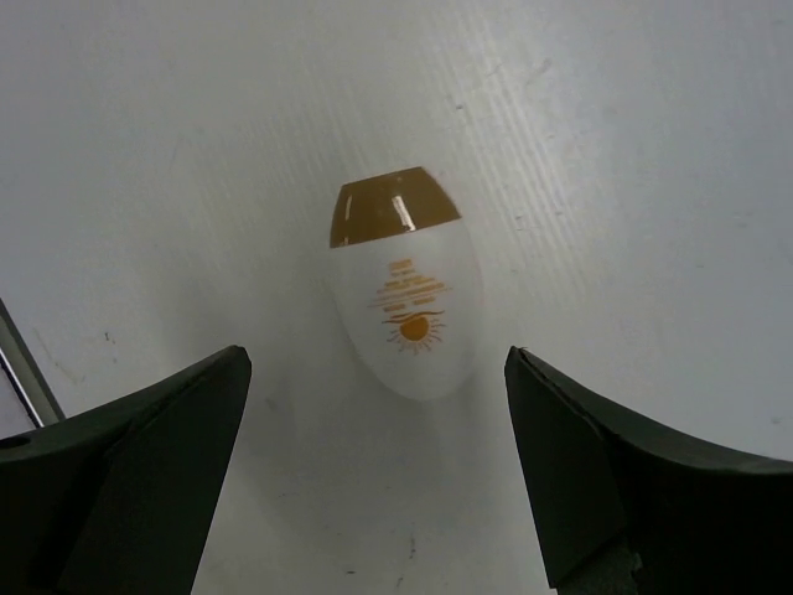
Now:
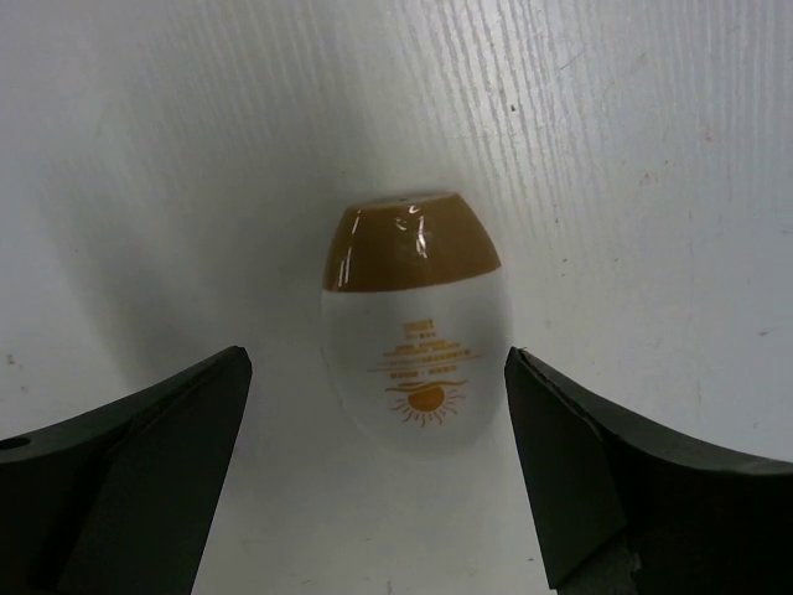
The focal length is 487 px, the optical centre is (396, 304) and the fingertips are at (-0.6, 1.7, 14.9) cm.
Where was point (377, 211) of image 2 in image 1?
[363, 184]
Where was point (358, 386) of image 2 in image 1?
[362, 323]
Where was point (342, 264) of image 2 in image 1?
[341, 227]
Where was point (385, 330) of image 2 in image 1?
[375, 271]
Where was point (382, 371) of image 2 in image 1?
[377, 306]
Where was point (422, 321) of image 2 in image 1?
[402, 260]
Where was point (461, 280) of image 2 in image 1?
[430, 227]
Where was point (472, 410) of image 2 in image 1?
[454, 339]
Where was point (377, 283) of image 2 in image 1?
[366, 235]
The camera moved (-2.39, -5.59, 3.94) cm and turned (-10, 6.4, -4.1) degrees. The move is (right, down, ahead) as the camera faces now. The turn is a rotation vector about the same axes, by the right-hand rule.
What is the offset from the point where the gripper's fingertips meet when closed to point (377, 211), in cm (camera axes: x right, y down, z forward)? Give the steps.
Same point in image 1: (363, 184)
Lens distortion: small
Corrected for the turn = (363, 184) rotated by (10, -6.4, 4.1) degrees = (316, 82)
Disparity in y = 82 − 211 = -129 px
Pixels from centre = 82 − 304 = -222 px
Depth = (focal length × move down − pixels from centre × move ahead) ÷ disparity = (487 × (-5.59) − (-222) × 3.94) ÷ (-129) = (-2722.33 − (-874.68)) ÷ (-129) = -1847.65 ÷ (-129) = 14.3 cm
Right of the camera = (x − centre x) × depth ÷ focal length = (377 − 396) × 14.3 ÷ 487 = -0.6 cm
Down from the camera = (y − centre y) × depth ÷ focal length = (211 − 304) × 14.3 ÷ 487 = -2.7 cm
From the fingertips = (right, down, depth) − fingertips = (-0.6, -2.7, 14.3) − (-0.6, 1.7, 14.9) = (0.0, -4.4, -0.6) cm
Would the fingertips close on that exact spot? no
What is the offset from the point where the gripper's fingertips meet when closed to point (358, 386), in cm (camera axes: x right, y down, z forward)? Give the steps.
Same point in image 1: (362, 323)
Lens distortion: small
Corrected for the turn = (362, 323) rotated by (10, -6.4, 4.1) degrees = (308, 233)
Disparity in y = 233 − 386 = -153 px
Pixels from centre = 233 − 304 = -71 px
Depth = (focal length × move down − pixels from centre × move ahead) ÷ disparity = (487 × (-5.59) − (-71) × 3.94) ÷ (-153) = (-2722.33 − (-279.74)) ÷ (-153) = -2442.59 ÷ (-153) = 16.0 cm
Right of the camera = (x − centre x) × depth ÷ focal length = (358 − 396) × 16.0 ÷ 487 = -1.2 cm
Down from the camera = (y − centre y) × depth ÷ focal length = (386 − 304) × 16.0 ÷ 487 = 2.7 cm
From the fingertips = (right, down, depth) − fingertips = (-1.2, 2.7, 16.0) − (-0.6, 1.7, 14.9) = (-0.6, 1.0, 1.1) cm
Would the fingertips close on that exact spot? maybe
